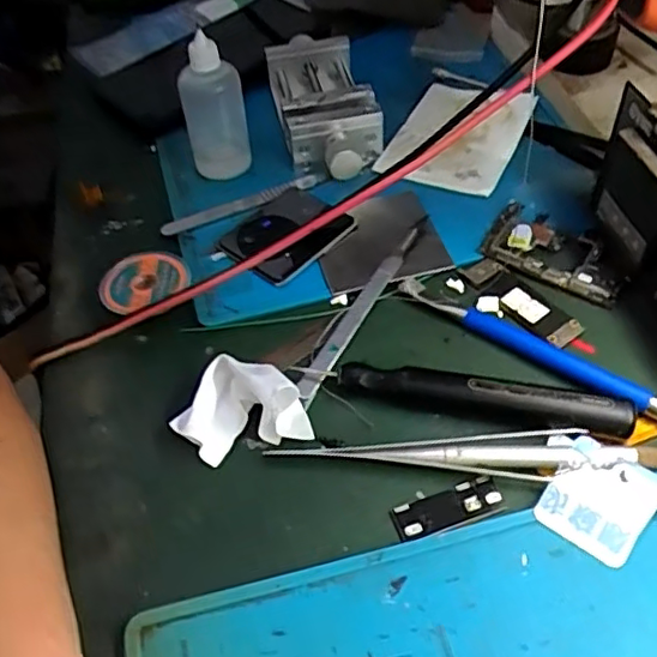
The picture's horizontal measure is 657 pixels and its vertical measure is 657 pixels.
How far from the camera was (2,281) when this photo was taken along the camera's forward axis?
1216 mm

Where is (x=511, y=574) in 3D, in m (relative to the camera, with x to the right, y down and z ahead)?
(0.067, 0.091, 0.256)

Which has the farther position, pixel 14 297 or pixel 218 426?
pixel 14 297

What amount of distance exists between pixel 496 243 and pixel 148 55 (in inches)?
11.34

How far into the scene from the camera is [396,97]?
42.1cm

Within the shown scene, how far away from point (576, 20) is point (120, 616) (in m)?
0.406

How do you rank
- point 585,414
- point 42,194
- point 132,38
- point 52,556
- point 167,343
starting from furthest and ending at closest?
point 42,194, point 132,38, point 167,343, point 585,414, point 52,556

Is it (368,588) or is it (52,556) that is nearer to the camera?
(52,556)

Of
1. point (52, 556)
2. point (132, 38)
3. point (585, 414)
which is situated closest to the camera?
point (52, 556)

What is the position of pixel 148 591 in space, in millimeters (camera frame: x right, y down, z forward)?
(-67, 98, 260)

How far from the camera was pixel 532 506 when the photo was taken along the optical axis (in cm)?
27.3

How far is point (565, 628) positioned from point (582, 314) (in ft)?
0.501

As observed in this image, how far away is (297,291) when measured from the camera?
35.6 centimetres

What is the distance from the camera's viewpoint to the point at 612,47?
1.410ft

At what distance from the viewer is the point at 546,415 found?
287 mm

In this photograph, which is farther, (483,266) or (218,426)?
(483,266)

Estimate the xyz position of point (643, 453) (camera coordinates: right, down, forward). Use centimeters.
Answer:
(12.5, 5.0, 27.5)

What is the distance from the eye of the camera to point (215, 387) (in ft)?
1.017

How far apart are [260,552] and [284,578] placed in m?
0.016

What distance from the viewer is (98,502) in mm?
286

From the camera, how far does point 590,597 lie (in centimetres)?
25.0

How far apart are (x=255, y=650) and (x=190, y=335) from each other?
156 millimetres

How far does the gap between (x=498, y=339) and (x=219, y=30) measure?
332 millimetres
